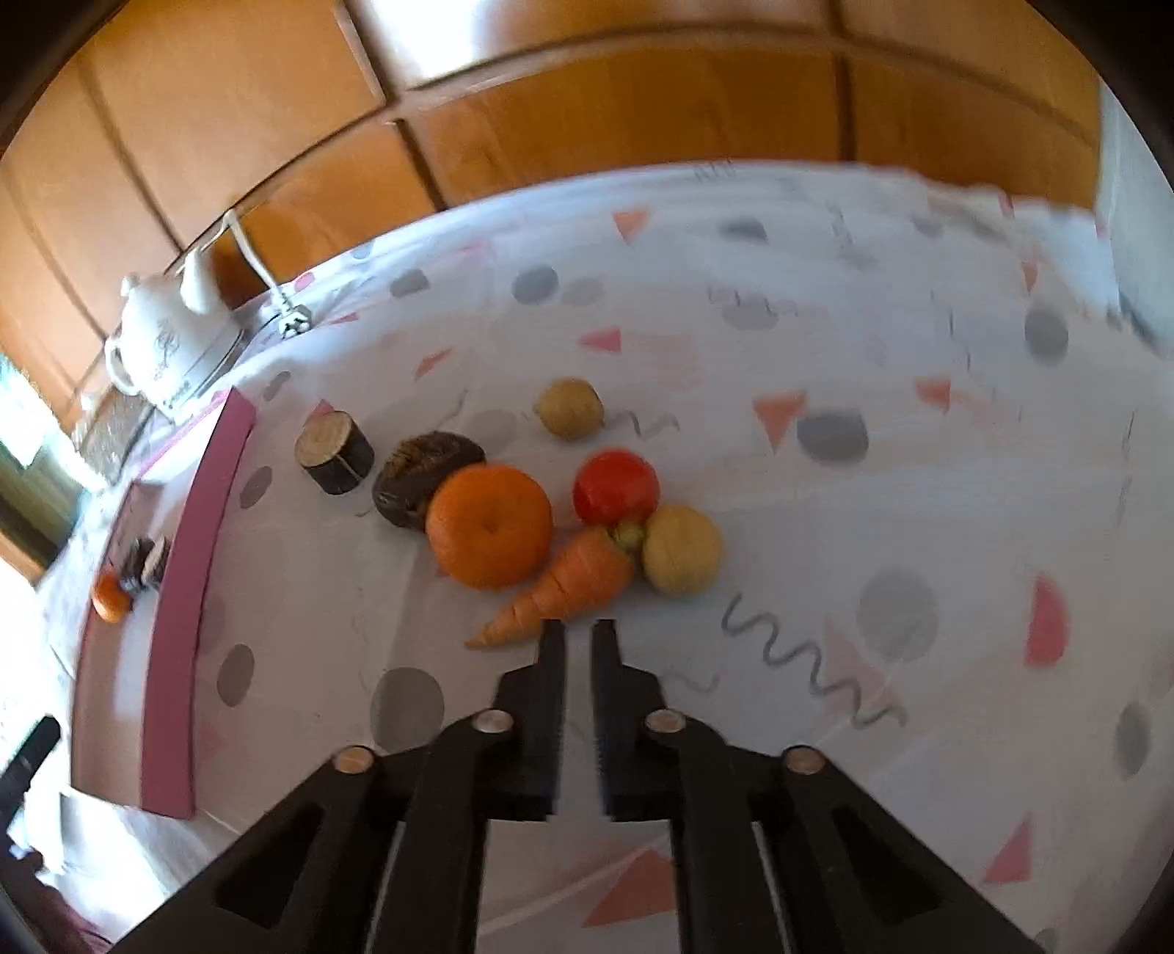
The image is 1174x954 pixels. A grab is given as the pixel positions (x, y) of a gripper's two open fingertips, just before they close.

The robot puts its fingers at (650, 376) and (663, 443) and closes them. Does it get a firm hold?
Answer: No

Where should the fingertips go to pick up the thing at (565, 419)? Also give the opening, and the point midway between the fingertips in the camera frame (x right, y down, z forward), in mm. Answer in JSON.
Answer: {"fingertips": [[519, 418], [628, 418]], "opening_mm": 48, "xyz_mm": [-2, -39, 183]}

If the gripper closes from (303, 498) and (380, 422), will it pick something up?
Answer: Yes

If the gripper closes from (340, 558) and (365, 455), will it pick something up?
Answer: No

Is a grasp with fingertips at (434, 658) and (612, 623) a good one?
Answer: No

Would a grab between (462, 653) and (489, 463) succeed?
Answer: Yes

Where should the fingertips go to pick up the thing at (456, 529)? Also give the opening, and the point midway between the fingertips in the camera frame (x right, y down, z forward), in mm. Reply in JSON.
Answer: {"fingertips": [[459, 625], [551, 477]], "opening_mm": 62, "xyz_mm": [-24, 12, 150]}

